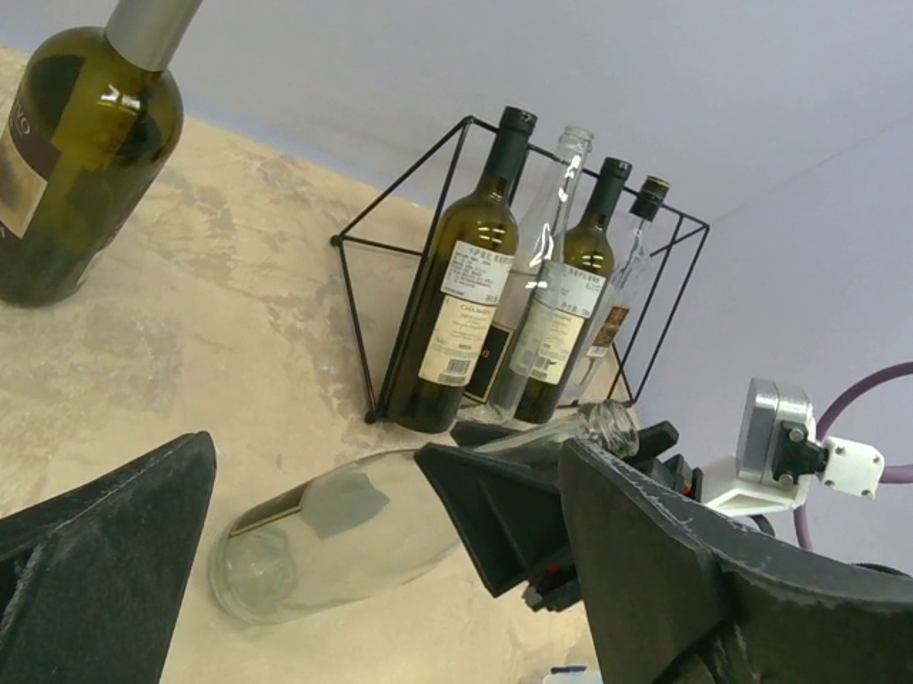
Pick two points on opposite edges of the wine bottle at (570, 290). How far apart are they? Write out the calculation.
Actual size ≈ 28.8 cm
Edges: (519, 417), (623, 161)
Size in the image = √((623 - 519)² + (417 - 161)²) = 276 px
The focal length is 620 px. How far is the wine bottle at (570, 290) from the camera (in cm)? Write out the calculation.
Depth = focal length · actual size / size in the image = 620 · 28.8 / 276 = 64.7 cm
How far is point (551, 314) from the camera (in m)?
0.621
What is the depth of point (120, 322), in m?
0.459
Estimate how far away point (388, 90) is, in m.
0.618
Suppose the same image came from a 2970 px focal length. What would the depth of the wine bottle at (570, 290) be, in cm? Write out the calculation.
Depth = focal length · actual size / size in the image = 2970 · 28.8 / 276 = 309.9 cm
